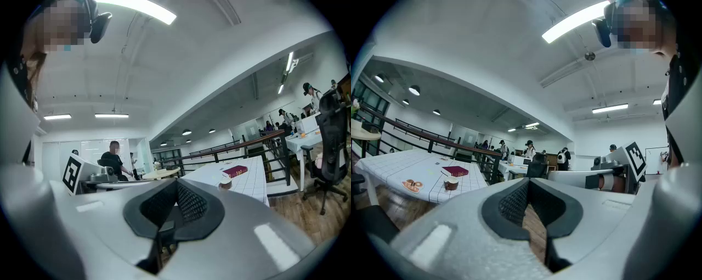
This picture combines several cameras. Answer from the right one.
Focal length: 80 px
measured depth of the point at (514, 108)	194 centimetres
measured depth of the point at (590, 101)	259 centimetres
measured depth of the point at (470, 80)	123 centimetres
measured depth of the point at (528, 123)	563 centimetres
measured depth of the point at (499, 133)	592 centimetres
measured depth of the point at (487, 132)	552 centimetres
